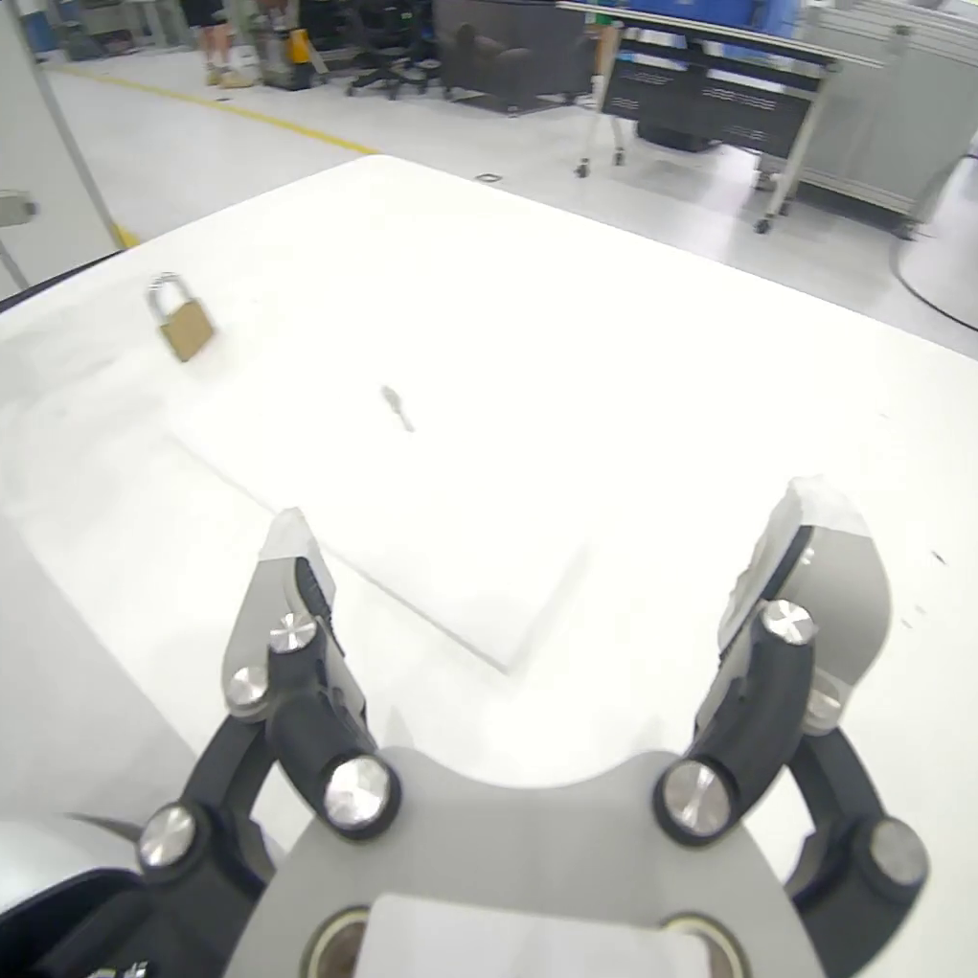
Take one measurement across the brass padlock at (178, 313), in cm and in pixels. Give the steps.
Real span ≈ 3.6 cm
Opposite edges: (159, 327), (198, 301)
Apparent span = sqrt((198 - 159)^2 + (327 - 301)^2) = 47 px
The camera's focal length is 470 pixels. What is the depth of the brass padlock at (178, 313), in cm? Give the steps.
Depth = focal length * real span / apparent span = 470 * 3.6 / 47 = 36.0 cm
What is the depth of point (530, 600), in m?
0.25
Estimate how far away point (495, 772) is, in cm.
19.9
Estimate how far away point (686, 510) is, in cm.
28.4
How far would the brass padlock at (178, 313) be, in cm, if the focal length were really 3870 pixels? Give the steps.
Depth = focal length * real span / apparent span = 3870 * 3.6 / 47 = 296.4 cm
